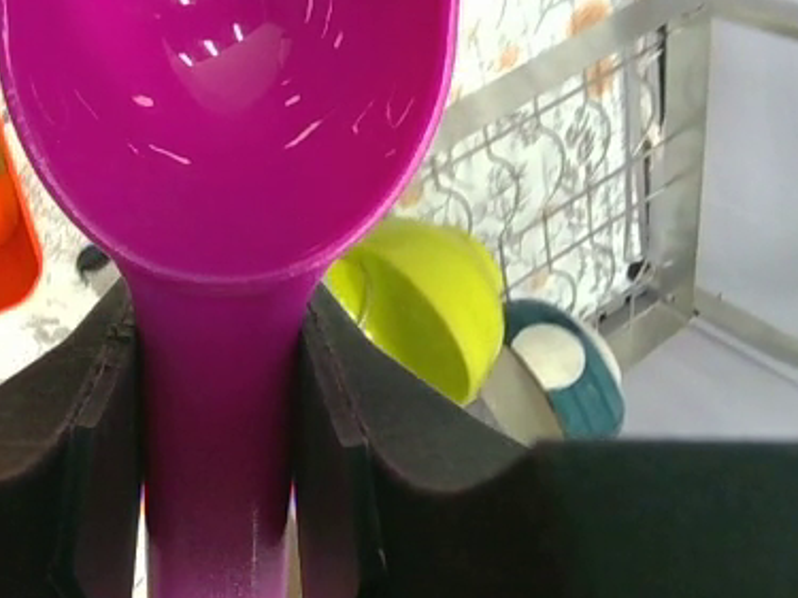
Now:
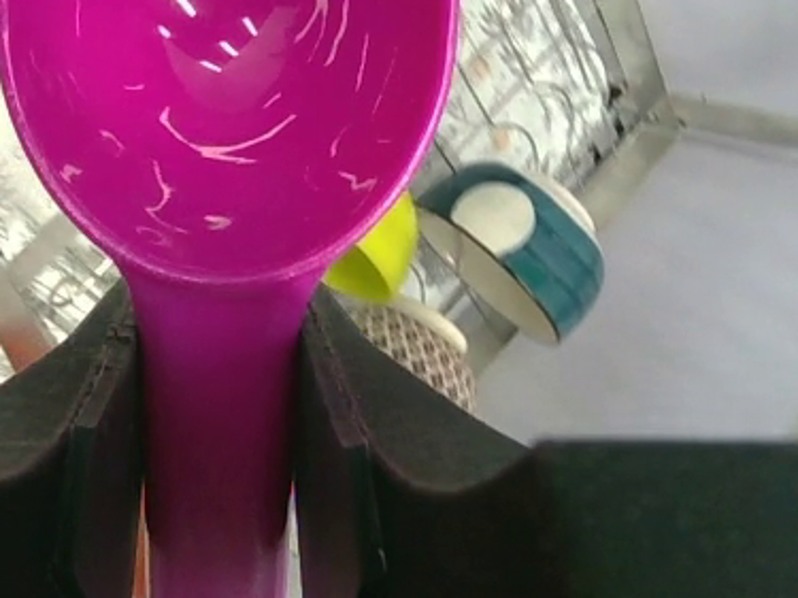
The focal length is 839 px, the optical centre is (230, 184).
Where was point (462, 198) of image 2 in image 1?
[524, 331]
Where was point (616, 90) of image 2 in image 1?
[636, 265]
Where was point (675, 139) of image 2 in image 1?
[685, 324]
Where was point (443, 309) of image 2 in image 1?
hidden
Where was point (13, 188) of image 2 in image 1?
hidden
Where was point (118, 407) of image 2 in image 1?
on the gripper
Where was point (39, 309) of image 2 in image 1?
hidden
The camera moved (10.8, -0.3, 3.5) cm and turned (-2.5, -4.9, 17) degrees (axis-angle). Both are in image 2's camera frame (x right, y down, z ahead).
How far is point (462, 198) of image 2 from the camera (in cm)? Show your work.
Match in image 1: (524, 331)
Lens distortion: small
Corrected for the turn = (524, 331) rotated by (2.5, 4.9, -17) degrees = (631, 193)
Shift in x = 631 - 462 = 169 px
Pixels from centre = 631 - 230 = 401 px
Depth = (focal length * move right - pixels from centre * move ahead) / shift = (839 * 10.8 - 401 * 3.5) / 169 = (9061.2 - 1403.5) / 169 = 7657.7 / 169 = 45.3 cm
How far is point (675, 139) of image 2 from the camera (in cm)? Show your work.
Match in image 1: (685, 324)
Lens distortion: small
Corrected for the turn = (685, 324) rotated by (2.5, 4.9, -17) degrees = (797, 137)
Shift in x = 797 - 675 = 122 px
Pixels from centre = 797 - 230 = 567 px
Depth = (focal length * move right - pixels from centre * move ahead) / shift = (839 * 10.8 - 567 * 3.5) / 122 = (9061.2 - 1984.5) / 122 = 7076.7 / 122 = 58.0 cm
